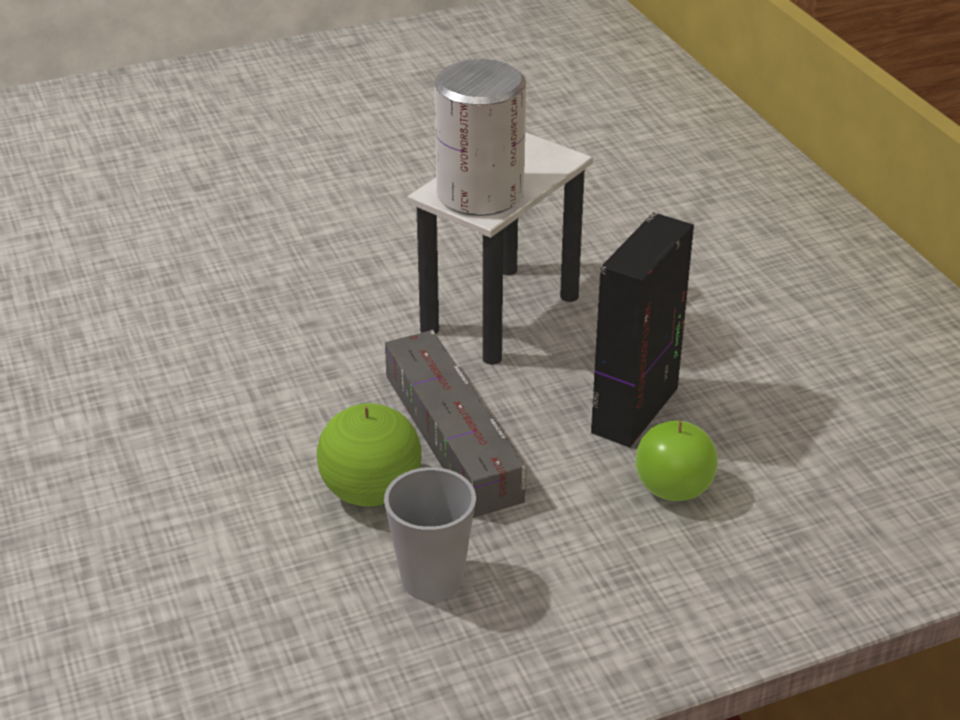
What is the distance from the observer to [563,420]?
129.7 cm

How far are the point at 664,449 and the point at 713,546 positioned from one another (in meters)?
0.083

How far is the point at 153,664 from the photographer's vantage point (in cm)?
108.5

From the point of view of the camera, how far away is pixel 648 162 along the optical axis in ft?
5.365

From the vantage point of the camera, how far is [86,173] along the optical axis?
161.8 cm

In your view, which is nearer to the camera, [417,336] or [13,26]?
[417,336]

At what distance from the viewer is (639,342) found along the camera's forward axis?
1.204 meters

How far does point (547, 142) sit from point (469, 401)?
0.877 feet

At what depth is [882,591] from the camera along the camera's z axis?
114.1 cm

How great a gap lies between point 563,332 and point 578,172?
148 mm

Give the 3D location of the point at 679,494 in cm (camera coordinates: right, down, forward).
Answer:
(15.4, 10.4, 119.2)

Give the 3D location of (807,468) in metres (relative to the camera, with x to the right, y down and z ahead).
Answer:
(0.265, 0.088, 1.249)

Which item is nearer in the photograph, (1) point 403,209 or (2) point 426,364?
(2) point 426,364

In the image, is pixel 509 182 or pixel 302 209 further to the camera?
pixel 302 209

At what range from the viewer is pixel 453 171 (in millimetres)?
1257

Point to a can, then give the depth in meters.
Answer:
(480, 136), 1.229 meters

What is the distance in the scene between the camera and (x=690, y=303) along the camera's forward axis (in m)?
1.431

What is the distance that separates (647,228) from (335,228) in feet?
1.368
